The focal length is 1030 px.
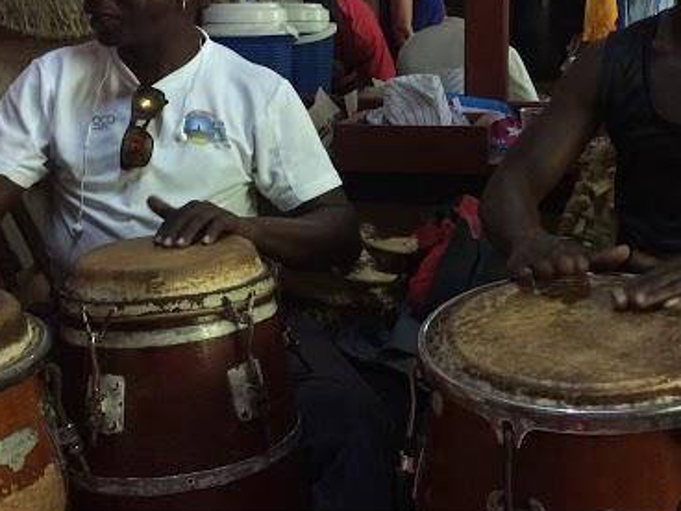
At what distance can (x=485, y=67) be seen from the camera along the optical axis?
3225 millimetres

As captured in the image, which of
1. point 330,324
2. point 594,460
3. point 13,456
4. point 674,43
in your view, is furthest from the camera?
point 330,324

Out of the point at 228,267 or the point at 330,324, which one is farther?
the point at 330,324

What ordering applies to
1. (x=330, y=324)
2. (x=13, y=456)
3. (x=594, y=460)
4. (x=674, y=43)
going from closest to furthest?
(x=594, y=460) < (x=13, y=456) < (x=674, y=43) < (x=330, y=324)

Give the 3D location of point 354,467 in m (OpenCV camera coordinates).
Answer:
(0.03, 0.44, 2.17)

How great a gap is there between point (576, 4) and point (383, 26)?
136 centimetres

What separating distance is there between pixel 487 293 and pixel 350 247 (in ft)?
1.94

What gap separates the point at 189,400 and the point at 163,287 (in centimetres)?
21

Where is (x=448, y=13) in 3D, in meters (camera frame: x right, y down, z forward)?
(0.69, -1.54, 6.46)

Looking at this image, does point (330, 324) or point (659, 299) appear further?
point (330, 324)

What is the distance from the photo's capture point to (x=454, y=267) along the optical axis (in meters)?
2.59

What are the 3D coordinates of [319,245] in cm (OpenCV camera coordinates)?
(-5, -2, 226)

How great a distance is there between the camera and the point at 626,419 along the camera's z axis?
4.60 ft

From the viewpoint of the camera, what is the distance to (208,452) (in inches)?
74.4

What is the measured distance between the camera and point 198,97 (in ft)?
7.80

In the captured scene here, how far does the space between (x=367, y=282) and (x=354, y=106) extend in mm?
1343

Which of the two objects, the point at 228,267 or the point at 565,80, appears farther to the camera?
the point at 565,80

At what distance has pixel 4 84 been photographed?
11.3ft

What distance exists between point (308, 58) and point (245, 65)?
0.99 metres

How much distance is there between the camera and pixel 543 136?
237 cm

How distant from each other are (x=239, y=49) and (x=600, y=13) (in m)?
3.34

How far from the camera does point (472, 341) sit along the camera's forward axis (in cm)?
161

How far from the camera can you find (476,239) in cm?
263
